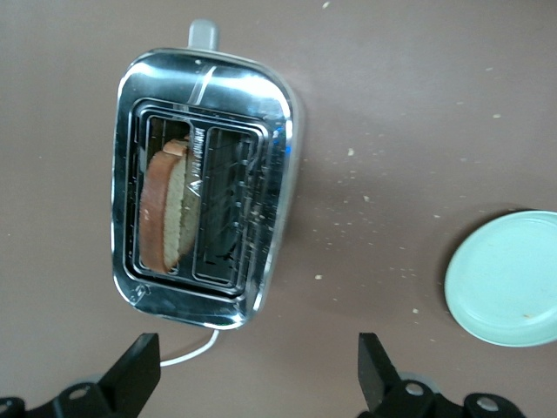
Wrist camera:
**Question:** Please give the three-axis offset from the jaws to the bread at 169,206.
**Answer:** 3.0 inches left / 2.3 inches up / 3.9 inches forward

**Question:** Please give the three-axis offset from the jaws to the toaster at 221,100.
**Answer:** 1.4 inches left / 5.5 inches up / 4.4 inches forward

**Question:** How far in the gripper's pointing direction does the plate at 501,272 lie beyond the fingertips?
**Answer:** 11.6 inches

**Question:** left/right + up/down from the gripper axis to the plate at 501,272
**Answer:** 12.3 inches right / 1.8 inches down

